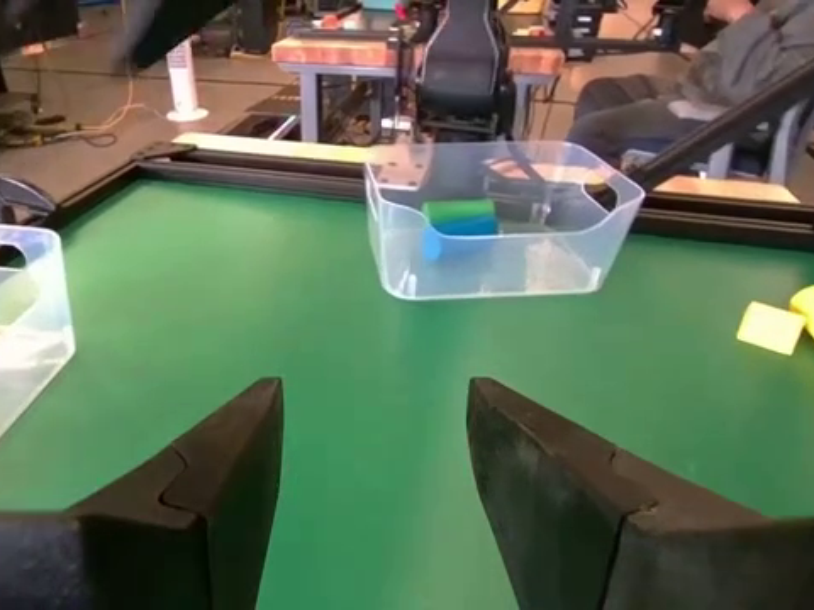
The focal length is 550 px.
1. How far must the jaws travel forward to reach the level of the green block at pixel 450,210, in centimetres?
39.2 cm
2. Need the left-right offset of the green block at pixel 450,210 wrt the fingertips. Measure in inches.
right 3.7 in
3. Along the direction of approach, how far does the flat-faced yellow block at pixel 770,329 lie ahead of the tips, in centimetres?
24.9 cm
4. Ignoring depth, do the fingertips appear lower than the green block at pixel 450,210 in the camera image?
yes
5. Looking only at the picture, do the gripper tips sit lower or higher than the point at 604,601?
higher
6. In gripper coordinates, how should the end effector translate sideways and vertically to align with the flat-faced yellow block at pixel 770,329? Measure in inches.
right 11.4 in, down 3.3 in
